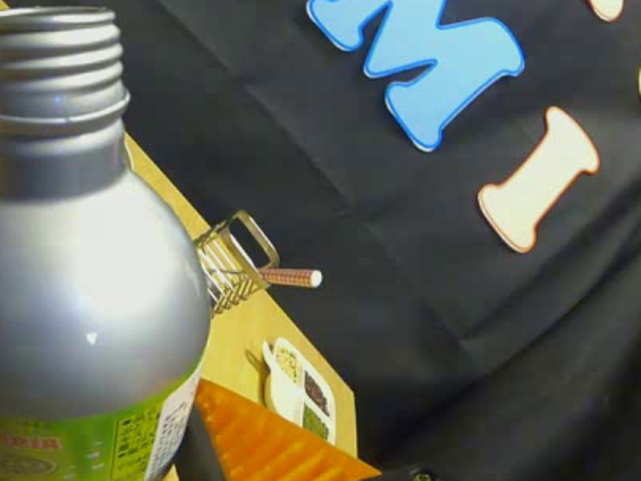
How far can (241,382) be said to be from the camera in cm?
49.8

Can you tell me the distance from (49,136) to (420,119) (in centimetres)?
78.8

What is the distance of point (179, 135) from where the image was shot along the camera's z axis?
2.486 ft

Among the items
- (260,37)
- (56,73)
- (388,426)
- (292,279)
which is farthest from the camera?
(388,426)

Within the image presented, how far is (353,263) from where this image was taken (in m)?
0.87

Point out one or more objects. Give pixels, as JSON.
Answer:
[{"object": "small wire holder", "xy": [236, 260]}]

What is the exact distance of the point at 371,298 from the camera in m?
0.89

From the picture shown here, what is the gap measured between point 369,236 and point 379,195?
0.08 meters

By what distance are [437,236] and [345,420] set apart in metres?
0.36

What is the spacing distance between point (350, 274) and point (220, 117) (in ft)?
1.18

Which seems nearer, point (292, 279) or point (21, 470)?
point (21, 470)

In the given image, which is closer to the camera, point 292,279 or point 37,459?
point 37,459

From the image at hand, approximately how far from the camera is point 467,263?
89.3 cm

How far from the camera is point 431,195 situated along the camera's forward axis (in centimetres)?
84.7

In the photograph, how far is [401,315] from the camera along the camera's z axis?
2.993ft

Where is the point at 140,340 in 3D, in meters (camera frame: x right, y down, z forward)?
(-0.029, 0.020, 0.082)

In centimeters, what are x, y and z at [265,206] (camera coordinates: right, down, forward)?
(-8.8, -6.1, 81.8)

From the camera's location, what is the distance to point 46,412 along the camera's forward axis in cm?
7.5
